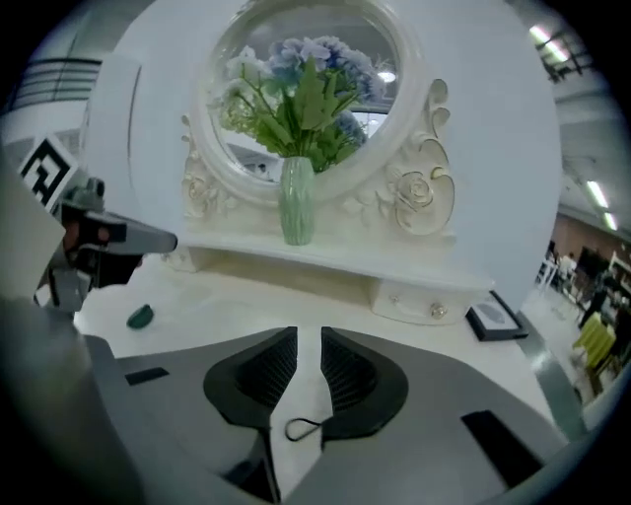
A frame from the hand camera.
<question>closer one? the spot at pixel column 387, row 214 / the spot at pixel column 378, row 151
Return JSON.</question>
<answer>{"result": "spot at pixel column 378, row 151"}</answer>
<question>Depth estimate for the spot at pixel column 281, row 206, please. [m] No need to be exact. Return JSON.</question>
<answer>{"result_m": 0.20}</answer>
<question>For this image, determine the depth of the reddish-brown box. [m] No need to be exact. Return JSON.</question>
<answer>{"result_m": null}</answer>
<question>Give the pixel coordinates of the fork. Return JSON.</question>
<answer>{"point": null}</answer>
<question>What is the depth value of the vase? [m] No need to be exact. Return JSON.</question>
<answer>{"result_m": 0.20}</answer>
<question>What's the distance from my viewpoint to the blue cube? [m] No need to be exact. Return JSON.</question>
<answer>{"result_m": null}</answer>
